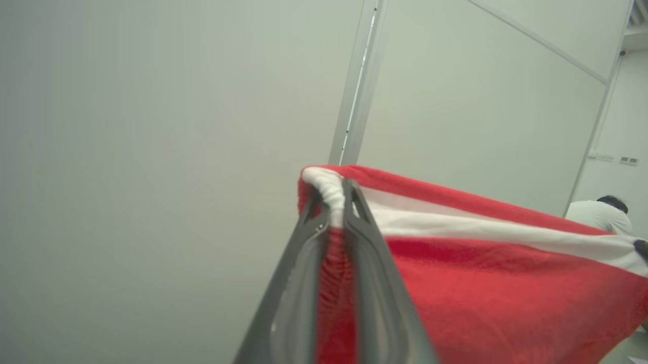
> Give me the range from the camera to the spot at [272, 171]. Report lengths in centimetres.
approx. 54.3 cm
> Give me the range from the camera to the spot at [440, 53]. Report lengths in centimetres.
approx. 60.1 cm
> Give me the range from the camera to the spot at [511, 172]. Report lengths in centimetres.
approx. 78.8 cm
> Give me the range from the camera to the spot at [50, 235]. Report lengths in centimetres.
approx. 42.6 cm
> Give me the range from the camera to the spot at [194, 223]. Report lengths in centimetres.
approx. 51.3 cm
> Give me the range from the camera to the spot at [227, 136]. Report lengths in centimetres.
approx. 49.2 cm
